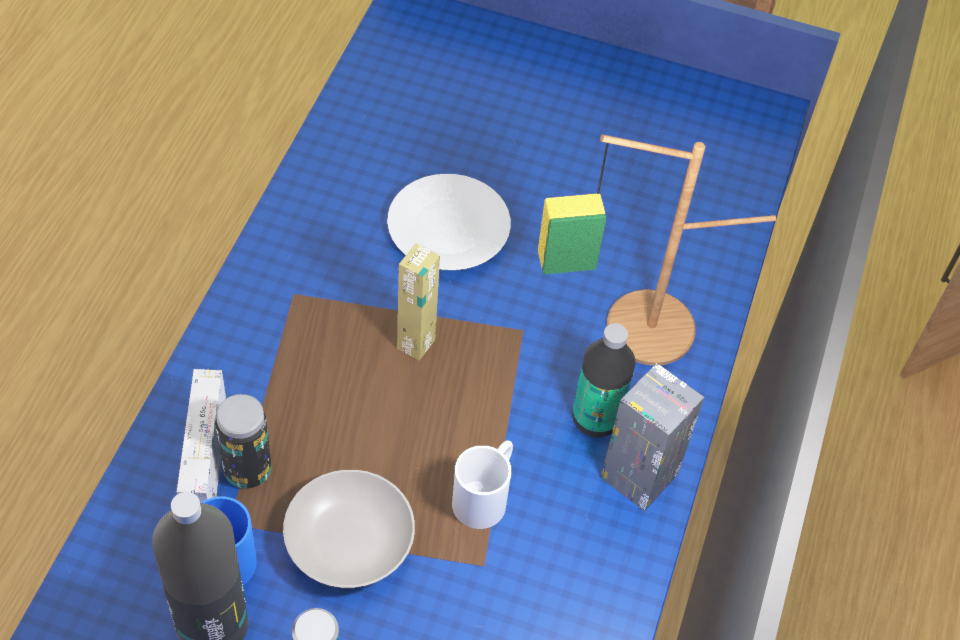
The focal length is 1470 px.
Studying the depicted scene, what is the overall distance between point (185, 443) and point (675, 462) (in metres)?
0.624

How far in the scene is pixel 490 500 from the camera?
1839 millimetres

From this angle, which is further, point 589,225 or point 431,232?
point 431,232

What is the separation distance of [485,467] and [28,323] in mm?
1580

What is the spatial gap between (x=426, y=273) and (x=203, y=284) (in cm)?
143.7

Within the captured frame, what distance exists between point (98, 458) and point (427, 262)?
1.321m

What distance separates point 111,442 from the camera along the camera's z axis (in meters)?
2.982

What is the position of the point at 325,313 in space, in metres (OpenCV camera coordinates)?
(-0.218, -0.009, 2.079)

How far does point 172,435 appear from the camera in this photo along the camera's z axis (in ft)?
6.406

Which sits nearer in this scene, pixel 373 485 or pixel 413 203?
pixel 373 485

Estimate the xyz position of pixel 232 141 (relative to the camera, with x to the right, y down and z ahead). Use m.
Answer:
(-0.582, -0.420, 3.464)

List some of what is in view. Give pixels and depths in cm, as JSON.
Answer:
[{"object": "box", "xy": [202, 436], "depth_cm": 185.0}, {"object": "bottle", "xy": [200, 571], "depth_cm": 158.9}]

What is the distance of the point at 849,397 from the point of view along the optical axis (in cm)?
315.0

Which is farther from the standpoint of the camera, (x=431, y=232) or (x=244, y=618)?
(x=431, y=232)

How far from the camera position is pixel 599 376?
73.81 inches

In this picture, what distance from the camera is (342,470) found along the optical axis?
189.9 cm

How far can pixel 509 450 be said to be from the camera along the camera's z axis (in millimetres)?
1906

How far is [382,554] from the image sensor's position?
186.4 cm
